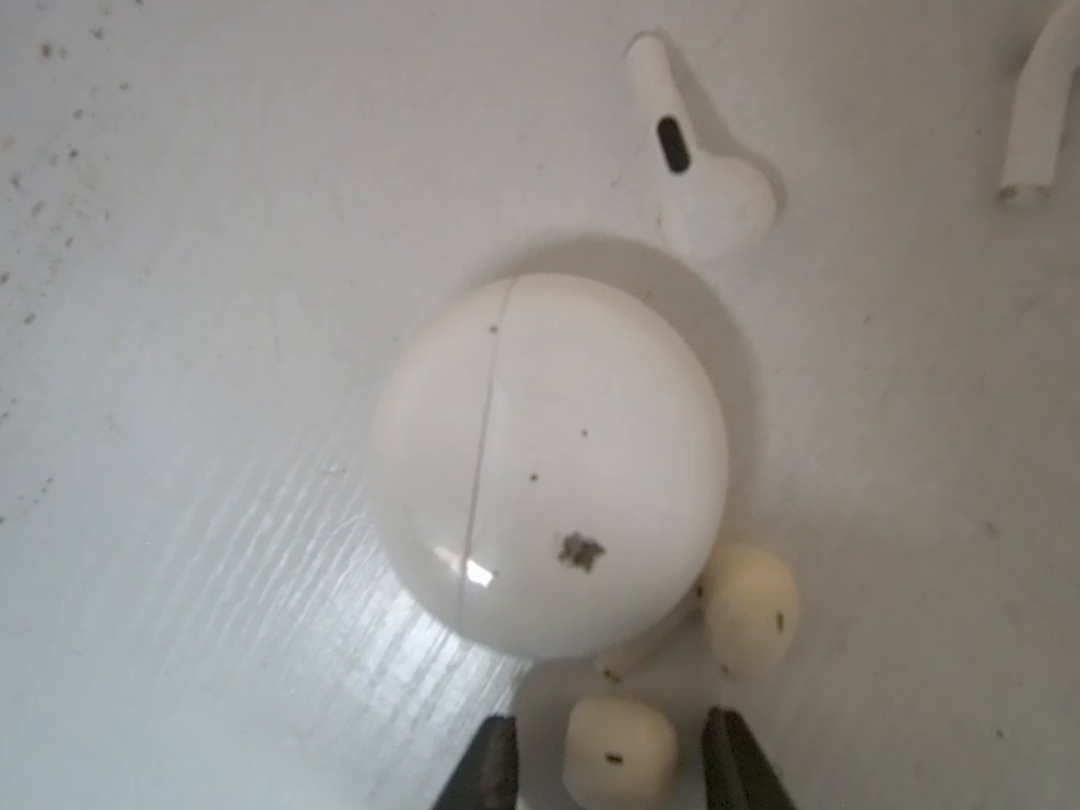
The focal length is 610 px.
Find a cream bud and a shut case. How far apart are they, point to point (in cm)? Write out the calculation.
Cream bud: at (620, 754), depth ≈ 9.4 cm
Shut case: at (545, 468), depth ≈ 7.9 cm
Difference across the image ≈ 4.4 cm
Depth difference = 9.4 - 7.9 = 1.5 cm
Straight-line distance = sqrt(difference across the image^2 + depth difference^2) = sqrt(4.4^2 + 1.5^2) = 4.6 cm
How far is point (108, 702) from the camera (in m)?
0.103
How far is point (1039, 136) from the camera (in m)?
0.087
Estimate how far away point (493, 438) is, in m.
0.079
